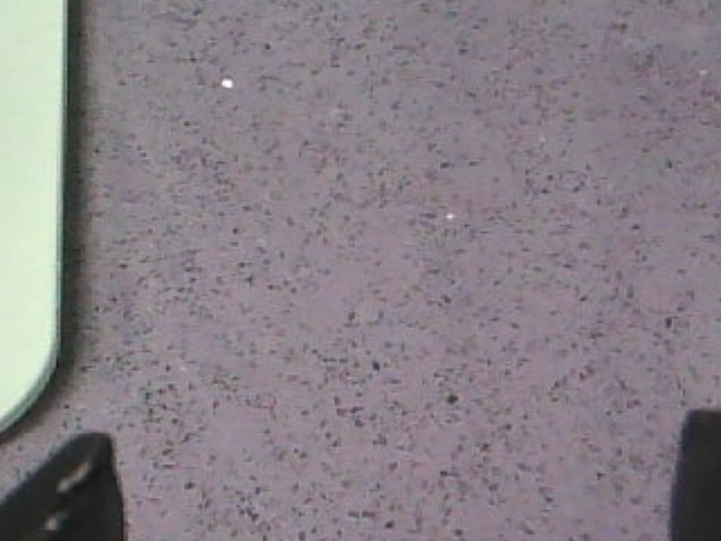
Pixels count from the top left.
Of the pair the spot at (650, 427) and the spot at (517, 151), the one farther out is the spot at (517, 151).
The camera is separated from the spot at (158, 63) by 44 cm.
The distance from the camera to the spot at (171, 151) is 42 cm.
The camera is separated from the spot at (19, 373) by 36 cm.
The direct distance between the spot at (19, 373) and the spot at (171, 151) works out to 10 cm.
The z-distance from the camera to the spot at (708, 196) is 38 cm.
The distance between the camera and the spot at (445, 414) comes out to 34 cm.
